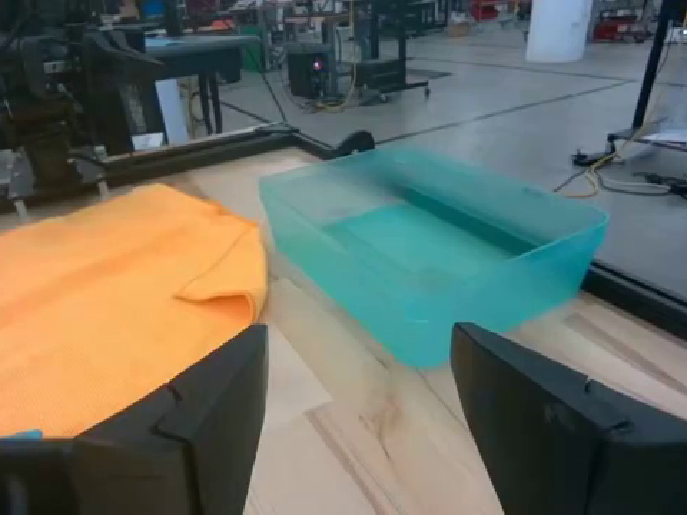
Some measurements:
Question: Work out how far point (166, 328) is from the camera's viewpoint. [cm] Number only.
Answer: 35.4

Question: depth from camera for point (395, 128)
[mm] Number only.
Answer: 3740

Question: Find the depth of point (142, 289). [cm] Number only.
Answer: 40.3

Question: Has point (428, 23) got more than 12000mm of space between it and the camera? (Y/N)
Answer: N

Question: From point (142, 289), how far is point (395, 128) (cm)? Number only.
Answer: 355.0

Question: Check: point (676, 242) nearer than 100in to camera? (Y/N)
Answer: Y

